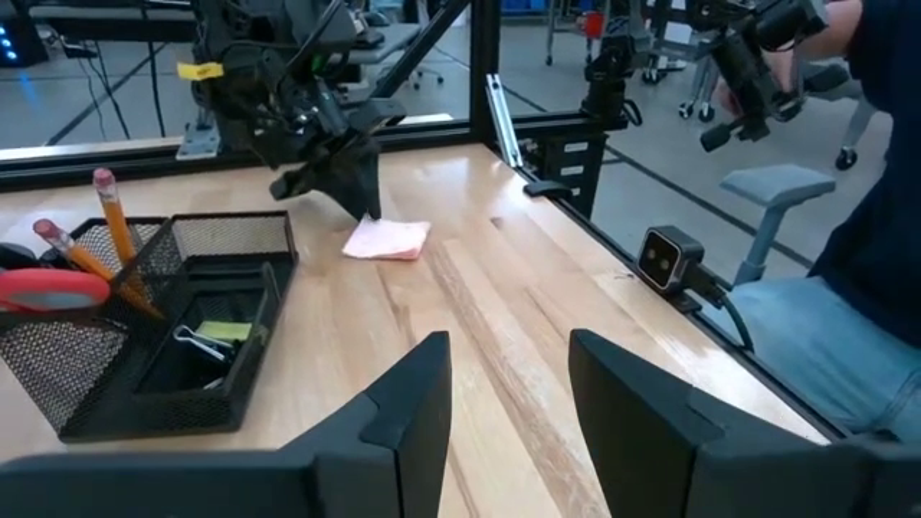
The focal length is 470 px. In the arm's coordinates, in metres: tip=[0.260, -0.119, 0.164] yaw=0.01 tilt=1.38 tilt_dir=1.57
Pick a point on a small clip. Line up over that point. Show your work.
Small clip: at (194, 341)
Going straight down, the gripper lands: below the picture
Offset right in the picture ≈ -0.186 m
Offset up in the picture ≈ 0.156 m
Picture right, in the arm's axes = (cos(yaw), sin(yaw)) = (cos(0.01), sin(0.01)) = (1.000, 0.010)
Picture up, in the arm's axes = (-sin(yaw), cos(yaw)) = (-0.010, 1.000)
Move = offset right * picture right + offset up * picture up = -0.186 * (1.000, 0.010) + 0.156 * (-0.010, 1.000) = (-0.188, 0.154) m
New position = tip + move = (0.260, -0.119) + (-0.188, 0.154) = (0.072, 0.035) m
Length of the move = sqrt((-0.188)^2 + 0.154^2) = 0.243 m
Lined up before moving (within 0.02 m)? 0.243 >= 0.02, so no
